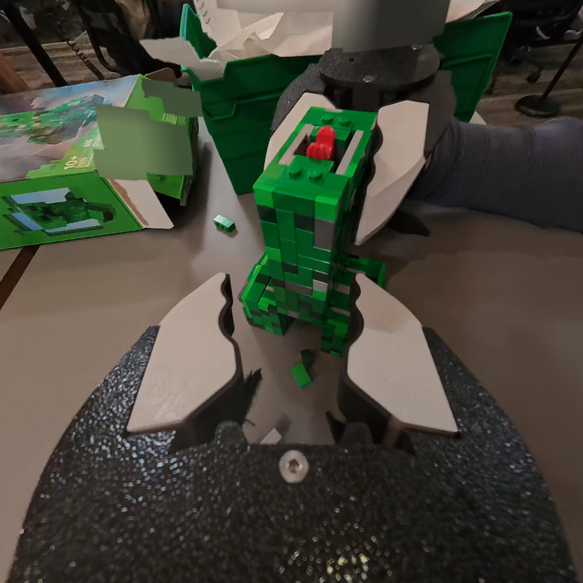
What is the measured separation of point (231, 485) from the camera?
4.7cm

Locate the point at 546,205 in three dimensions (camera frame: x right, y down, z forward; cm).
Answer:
(24.3, -8.2, 23.9)

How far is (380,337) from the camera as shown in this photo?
0.281 ft

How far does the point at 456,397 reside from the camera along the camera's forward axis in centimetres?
6.7

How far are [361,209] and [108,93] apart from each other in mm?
393

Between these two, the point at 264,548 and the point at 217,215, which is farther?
the point at 217,215

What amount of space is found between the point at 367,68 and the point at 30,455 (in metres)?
0.346

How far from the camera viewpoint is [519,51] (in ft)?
6.142

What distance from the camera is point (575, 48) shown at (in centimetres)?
139.7

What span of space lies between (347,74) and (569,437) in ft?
0.894

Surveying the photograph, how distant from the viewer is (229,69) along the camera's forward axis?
202mm

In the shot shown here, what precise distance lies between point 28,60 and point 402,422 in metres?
4.845

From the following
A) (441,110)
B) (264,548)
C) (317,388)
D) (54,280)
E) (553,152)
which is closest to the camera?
(264,548)

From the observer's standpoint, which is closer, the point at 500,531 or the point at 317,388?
the point at 500,531

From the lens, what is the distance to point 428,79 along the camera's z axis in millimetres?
143

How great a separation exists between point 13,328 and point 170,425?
11.48 inches

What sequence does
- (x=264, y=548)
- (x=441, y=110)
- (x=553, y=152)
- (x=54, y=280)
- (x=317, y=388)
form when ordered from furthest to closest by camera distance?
(x=54, y=280) → (x=553, y=152) → (x=317, y=388) → (x=441, y=110) → (x=264, y=548)

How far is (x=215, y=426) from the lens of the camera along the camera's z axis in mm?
68

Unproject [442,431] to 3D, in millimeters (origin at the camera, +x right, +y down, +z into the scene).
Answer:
(36, 33, 60)

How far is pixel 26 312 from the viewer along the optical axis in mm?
244

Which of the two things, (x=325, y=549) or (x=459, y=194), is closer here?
(x=325, y=549)

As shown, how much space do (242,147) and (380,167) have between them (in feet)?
0.623

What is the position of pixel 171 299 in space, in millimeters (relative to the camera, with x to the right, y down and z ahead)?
(-116, 7, 242)
